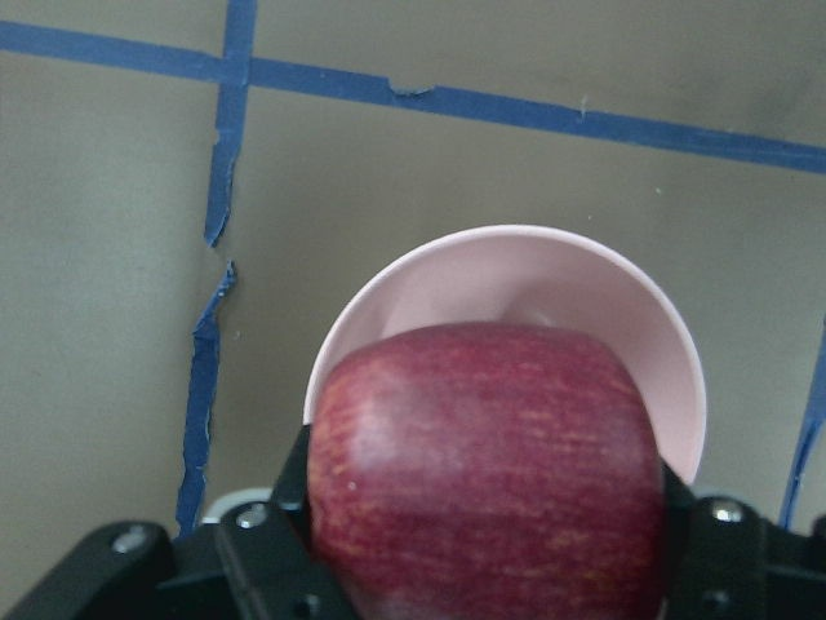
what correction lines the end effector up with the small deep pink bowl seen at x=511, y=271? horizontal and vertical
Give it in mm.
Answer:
Right by 18 mm, then up by 39 mm
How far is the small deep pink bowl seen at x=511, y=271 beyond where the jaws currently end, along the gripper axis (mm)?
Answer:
66 mm
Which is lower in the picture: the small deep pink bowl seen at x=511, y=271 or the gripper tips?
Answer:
The gripper tips
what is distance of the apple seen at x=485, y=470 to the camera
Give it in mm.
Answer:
116 mm
